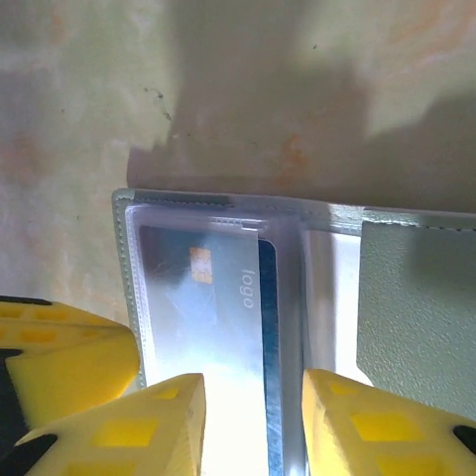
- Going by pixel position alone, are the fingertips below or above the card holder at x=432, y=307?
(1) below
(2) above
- (1)
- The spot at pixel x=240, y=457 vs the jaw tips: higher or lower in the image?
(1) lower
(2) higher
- (1)
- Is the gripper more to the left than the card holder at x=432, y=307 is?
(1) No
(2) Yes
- (2)
